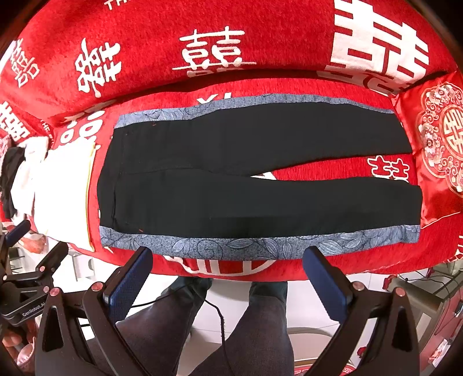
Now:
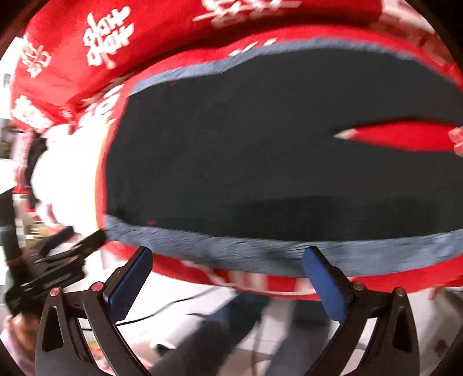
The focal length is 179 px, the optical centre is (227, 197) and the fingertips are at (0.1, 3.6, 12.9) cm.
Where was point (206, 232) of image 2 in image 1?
[180, 236]
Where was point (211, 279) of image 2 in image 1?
[183, 269]
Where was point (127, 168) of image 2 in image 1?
[119, 191]
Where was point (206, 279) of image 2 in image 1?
[180, 269]
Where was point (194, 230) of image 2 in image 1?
[172, 234]
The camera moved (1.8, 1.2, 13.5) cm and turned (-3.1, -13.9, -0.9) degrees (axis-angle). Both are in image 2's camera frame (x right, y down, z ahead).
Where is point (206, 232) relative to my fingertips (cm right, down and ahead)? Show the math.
In image 1: (180, 236)
Lens distortion: too large to triangulate
Depth by eye ~ 21.5 cm
Right of the camera ~ -2.6 cm
Down from the camera ~ 4.4 cm
From the fingertips = (right, down, depth) - fingertips = (-2.6, 4.4, 21.5) - (0.1, 3.6, 12.9) = (-2.7, 0.8, 8.6) cm
Between the fingers? no
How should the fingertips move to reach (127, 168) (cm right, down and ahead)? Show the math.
In image 1: (119, 191)
Lens distortion: too large to triangulate
Depth by eye ~ 26.8 cm
Right of the camera ~ -17.0 cm
Down from the camera ~ -4.9 cm
From the fingertips = (right, down, depth) - fingertips = (-17.0, -4.9, 26.8) - (0.1, 3.6, 12.9) = (-17.1, -8.5, 13.9) cm
Between the fingers? no
